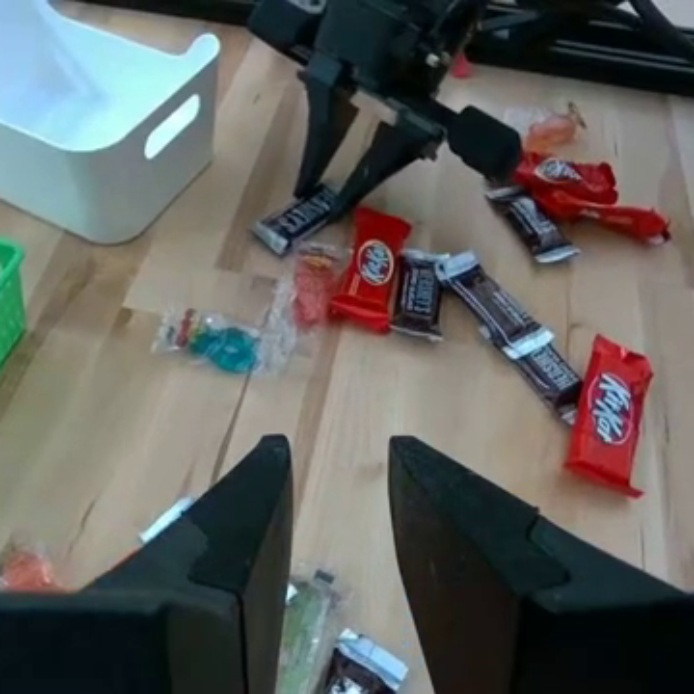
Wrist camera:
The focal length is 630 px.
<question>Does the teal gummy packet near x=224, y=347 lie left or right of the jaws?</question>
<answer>Left</answer>
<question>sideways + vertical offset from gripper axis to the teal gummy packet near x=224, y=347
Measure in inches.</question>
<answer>1.8 inches to the left and 2.5 inches down</answer>
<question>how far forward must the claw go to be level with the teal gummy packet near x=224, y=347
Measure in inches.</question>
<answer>9.4 inches</answer>
